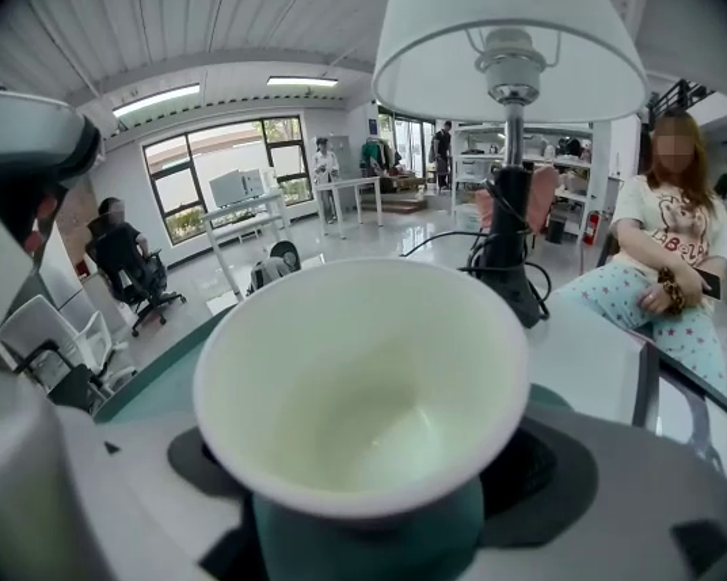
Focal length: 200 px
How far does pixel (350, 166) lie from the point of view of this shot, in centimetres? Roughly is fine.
453 cm
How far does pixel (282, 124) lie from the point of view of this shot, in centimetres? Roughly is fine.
368 cm
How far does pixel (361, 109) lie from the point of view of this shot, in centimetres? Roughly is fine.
434 cm
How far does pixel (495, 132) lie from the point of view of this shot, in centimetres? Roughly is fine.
215 cm
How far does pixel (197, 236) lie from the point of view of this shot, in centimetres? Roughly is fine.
348 cm
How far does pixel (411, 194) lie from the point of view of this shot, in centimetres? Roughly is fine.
433 cm
